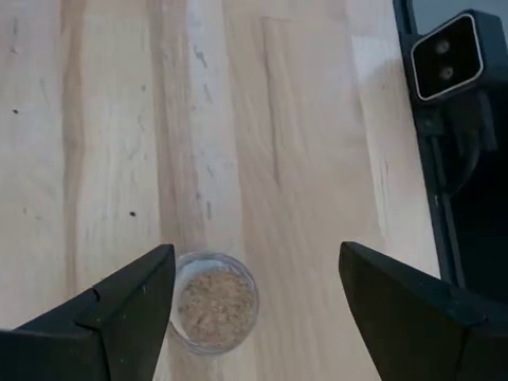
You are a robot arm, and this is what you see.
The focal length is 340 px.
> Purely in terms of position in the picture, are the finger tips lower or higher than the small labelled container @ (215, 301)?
Higher.
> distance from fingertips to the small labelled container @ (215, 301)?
0.032 meters.
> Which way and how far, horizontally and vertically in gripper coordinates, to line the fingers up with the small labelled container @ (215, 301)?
0.013 meters to the left and 0.027 meters down.
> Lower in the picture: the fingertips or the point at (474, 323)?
The point at (474, 323).
